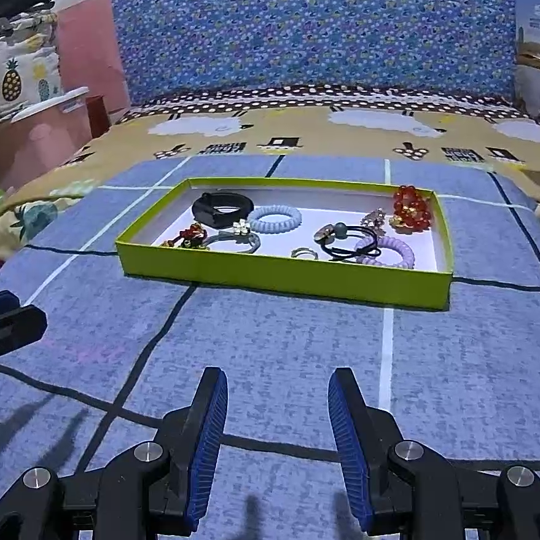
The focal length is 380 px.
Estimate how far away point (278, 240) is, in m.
0.35
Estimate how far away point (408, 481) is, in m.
0.07
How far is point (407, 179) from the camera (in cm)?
45.6
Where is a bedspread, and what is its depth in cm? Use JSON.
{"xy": [504, 378], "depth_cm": 20.5}
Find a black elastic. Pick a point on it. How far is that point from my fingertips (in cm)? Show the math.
Where the fingertips would meet: at (278, 389), depth ~ 12.9 cm
Black elastic: at (207, 211), depth ~ 37.8 cm
Forward = object depth - fingertip depth = 37.8 - 12.9 = 24.9 cm
Right of the fingertips ~ -6.9 cm
Down from the fingertips ~ -11.1 cm
Straight-line distance = sqrt(forward**2 + right**2 + down**2) = sqrt(24.9**2 + (-6.9)**2 + (-11.1)**2) = 28.1 cm
